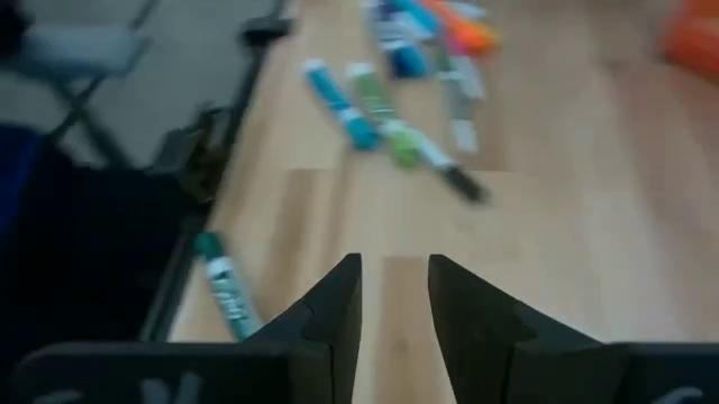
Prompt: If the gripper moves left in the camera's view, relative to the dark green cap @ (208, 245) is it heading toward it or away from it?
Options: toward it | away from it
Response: toward it

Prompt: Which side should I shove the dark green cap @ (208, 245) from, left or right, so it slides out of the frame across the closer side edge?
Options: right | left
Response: right

